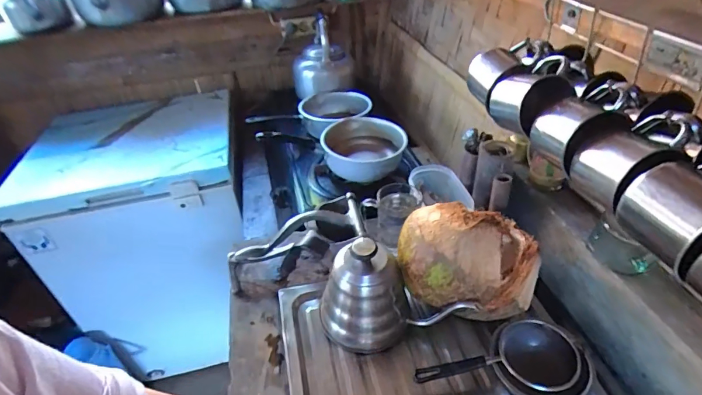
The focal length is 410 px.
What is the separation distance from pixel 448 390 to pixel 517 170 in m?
0.40

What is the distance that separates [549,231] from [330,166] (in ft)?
1.65

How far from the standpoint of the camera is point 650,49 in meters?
0.35

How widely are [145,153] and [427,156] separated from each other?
796 mm

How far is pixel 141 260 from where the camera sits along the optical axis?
3.773 ft

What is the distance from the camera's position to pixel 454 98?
3.542 feet

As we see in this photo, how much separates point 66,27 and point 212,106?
550 millimetres

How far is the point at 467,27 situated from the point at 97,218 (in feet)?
3.51

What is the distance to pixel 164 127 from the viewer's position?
1268 mm

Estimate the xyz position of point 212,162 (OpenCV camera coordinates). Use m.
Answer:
(-0.377, -0.095, 1.120)

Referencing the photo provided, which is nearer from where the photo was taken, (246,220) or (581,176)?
(581,176)

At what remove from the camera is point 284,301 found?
26.51 inches

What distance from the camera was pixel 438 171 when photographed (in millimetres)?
846

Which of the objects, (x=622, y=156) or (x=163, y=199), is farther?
(x=163, y=199)

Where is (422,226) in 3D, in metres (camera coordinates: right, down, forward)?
(0.099, 0.040, 0.567)

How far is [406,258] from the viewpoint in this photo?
574 millimetres

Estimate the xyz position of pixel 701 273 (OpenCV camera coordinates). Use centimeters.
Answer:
(23.0, 5.0, 26.9)

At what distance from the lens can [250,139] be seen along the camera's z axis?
1.25 metres

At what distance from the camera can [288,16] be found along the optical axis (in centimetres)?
142.4

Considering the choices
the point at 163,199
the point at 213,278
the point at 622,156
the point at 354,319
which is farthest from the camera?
the point at 213,278

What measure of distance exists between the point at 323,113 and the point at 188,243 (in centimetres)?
55.1

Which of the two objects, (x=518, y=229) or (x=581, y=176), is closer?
(x=581, y=176)

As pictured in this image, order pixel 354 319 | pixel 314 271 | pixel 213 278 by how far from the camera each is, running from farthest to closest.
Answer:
pixel 213 278 → pixel 314 271 → pixel 354 319
